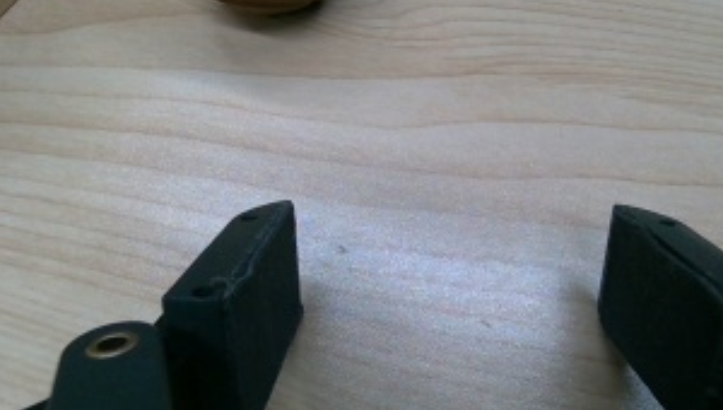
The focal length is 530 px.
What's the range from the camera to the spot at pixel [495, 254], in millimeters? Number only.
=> 110
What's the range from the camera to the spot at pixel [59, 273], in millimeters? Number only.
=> 115
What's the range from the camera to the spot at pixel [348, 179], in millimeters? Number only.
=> 122
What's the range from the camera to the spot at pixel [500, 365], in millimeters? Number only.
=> 98
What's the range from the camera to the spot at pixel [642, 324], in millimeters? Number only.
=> 76
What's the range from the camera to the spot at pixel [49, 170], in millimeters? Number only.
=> 129
